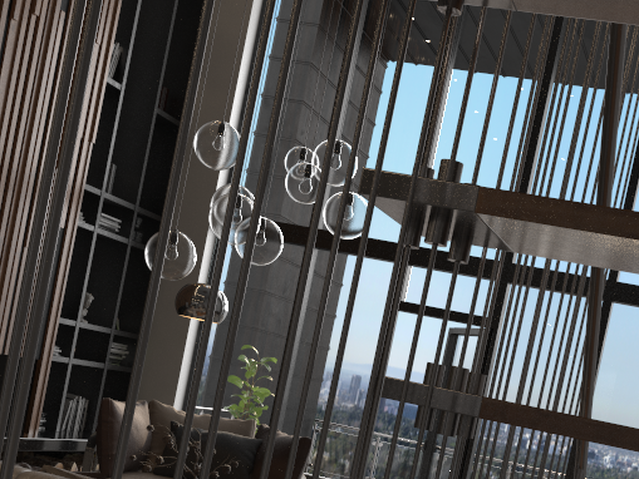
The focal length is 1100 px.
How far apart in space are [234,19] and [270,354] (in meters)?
2.83

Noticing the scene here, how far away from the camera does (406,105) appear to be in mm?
9573

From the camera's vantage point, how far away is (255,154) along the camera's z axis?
9977 millimetres

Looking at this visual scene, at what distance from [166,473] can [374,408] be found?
643 centimetres

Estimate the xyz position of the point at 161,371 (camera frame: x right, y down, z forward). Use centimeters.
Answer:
(-136, 114, 961)

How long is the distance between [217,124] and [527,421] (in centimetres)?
442

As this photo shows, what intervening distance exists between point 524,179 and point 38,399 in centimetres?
411

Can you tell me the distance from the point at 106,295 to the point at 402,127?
9.26 ft

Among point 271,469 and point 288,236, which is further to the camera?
point 288,236

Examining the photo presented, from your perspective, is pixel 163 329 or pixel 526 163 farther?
pixel 163 329

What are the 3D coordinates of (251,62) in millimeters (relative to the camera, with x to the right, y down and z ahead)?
(-554, -1474, 10025)

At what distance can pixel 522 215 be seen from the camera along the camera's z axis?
3.95 feet

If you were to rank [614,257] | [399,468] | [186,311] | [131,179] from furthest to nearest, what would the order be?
1. [399,468]
2. [131,179]
3. [186,311]
4. [614,257]

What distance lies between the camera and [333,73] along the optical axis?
9.86 m

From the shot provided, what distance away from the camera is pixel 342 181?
5476mm

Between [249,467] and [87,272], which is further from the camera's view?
[87,272]

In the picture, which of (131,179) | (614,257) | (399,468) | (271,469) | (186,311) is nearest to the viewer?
(614,257)

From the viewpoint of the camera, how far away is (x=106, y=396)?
31.9ft

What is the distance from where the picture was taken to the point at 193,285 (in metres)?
6.81

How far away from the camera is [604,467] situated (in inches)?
331

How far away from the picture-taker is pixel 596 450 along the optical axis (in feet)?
27.8

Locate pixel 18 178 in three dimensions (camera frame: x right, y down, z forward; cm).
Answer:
(-197, -36, 775)

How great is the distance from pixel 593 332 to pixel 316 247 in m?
7.21
